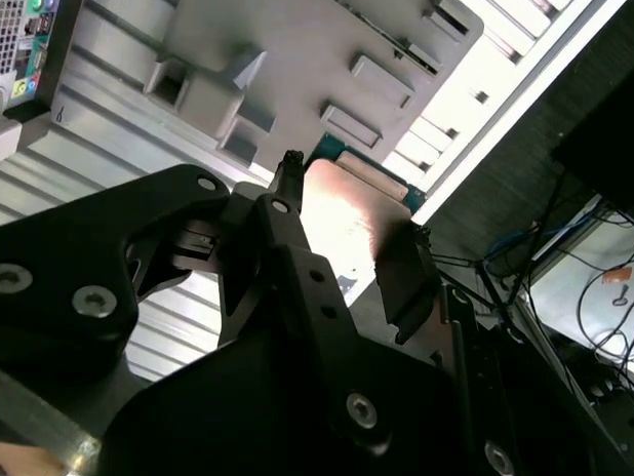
[request] Between pixel <341, 68> and pixel <632, 207>, how much farther out is the latter in mm? Just the number.
[reply] 592
[request] So how far is pixel <86, 223> from the cpu at pixel <350, 212> in mm? Just the number.
[reply] 90
[request] Need depth of pixel <58, 58> from the camera. Use mm. Just the number.
[reply] 334
[request] Distance of the cpu at pixel <350, 212> from camera < 70 mm?
[reply] Nope
[request] what is distance of pixel <609, 200> to the camera
Use mm. Just the number.
[reply] 1002
